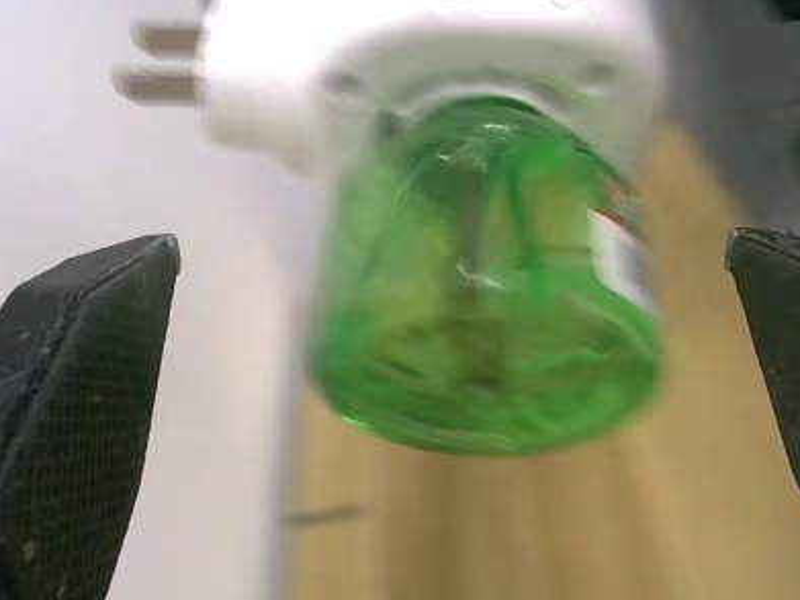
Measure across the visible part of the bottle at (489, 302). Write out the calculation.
True span ~ 4.7 cm
Edge pixels: (489, 99), (489, 455)
Apparent span = 455 - 99 = 356 px
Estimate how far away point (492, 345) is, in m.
0.094
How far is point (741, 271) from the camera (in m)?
0.102
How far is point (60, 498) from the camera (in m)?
0.067
